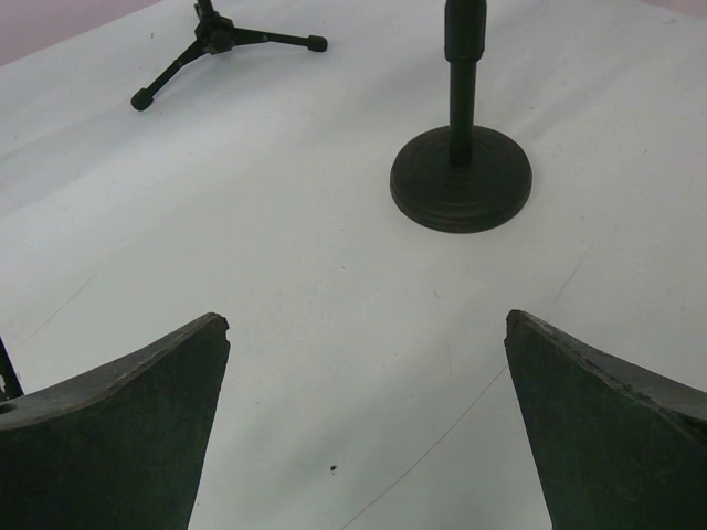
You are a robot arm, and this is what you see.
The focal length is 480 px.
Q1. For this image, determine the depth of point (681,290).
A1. 29.7 cm

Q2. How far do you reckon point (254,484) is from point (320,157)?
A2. 26.8 cm

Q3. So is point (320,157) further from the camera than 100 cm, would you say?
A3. no

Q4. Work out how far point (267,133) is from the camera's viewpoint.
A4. 44.8 cm

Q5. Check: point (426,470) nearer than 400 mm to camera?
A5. yes

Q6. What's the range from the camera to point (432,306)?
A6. 31.2 cm

